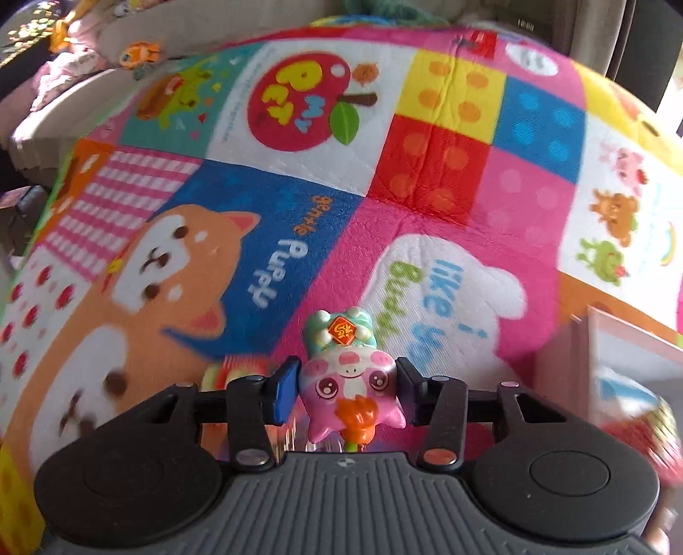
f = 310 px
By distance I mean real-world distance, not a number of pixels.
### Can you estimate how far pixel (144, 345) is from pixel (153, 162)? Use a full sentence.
The direct distance between pixel (153, 162) and pixel (144, 345) works out to 26.5 cm.

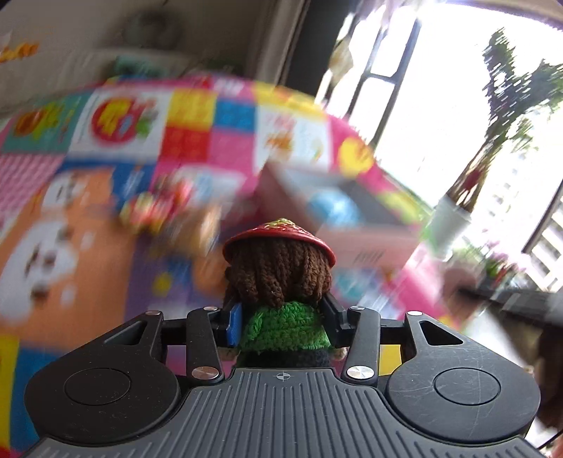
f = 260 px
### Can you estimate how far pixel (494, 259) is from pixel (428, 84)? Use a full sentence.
The direct distance between pixel (428, 84) and pixel (494, 259) works out to 189.4 cm.

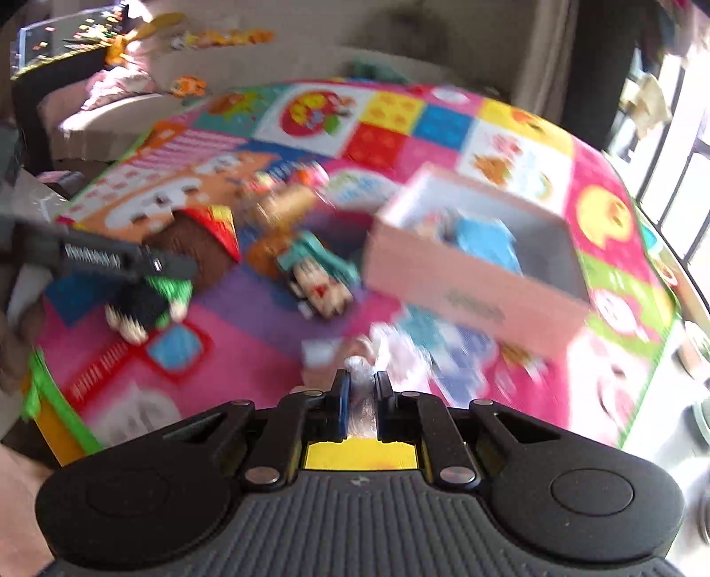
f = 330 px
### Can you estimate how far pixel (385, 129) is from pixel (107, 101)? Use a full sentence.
The direct distance between pixel (107, 101) and pixel (385, 129) works out to 183.8 cm.

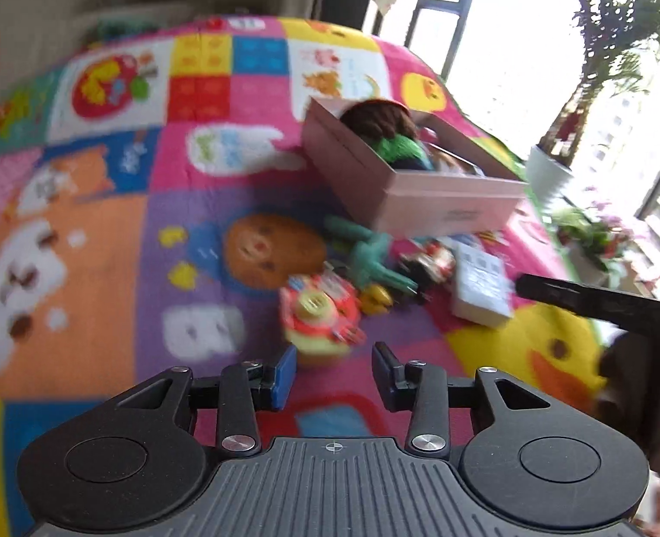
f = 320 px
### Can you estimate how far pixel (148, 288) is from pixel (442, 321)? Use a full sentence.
The direct distance between pixel (442, 321) and pixel (148, 288) works out to 20.6 cm.

